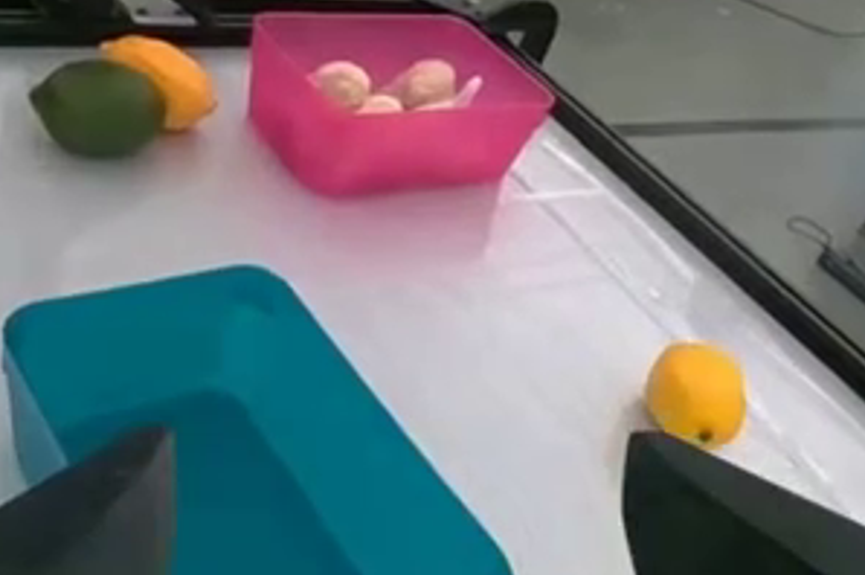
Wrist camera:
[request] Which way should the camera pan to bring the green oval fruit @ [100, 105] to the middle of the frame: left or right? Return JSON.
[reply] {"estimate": "left"}
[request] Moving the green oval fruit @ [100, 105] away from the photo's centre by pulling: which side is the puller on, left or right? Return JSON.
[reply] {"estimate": "left"}
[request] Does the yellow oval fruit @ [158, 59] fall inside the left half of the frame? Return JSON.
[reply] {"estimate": "yes"}
